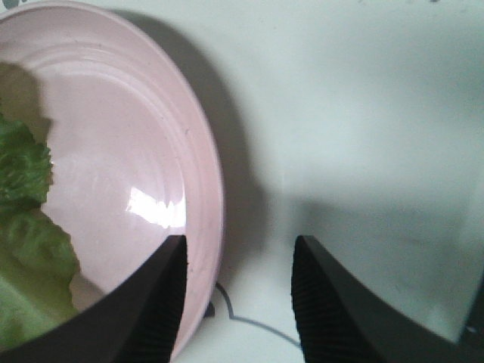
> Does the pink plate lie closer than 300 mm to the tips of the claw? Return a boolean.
true
